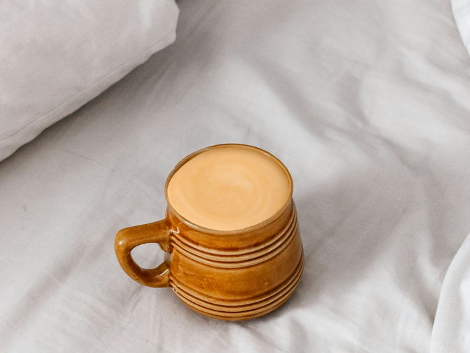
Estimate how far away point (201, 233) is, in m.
0.523
